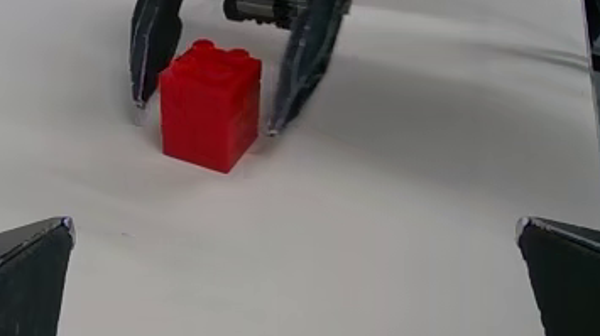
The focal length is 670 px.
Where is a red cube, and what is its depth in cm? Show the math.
Pixel: (212, 83)
Endpoints: (205, 165), (212, 42)
Size in pixels = √((212 − 205)² + (165 − 42)²) = 123 px
Actual size ≈ 4.9 cm
Distance from the camera = focal length × actual size / size in pixels = 670 × 4.9 / 123 = 26.7 cm
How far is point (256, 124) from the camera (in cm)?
28.2
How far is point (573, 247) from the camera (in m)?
0.09
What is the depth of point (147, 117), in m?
0.30
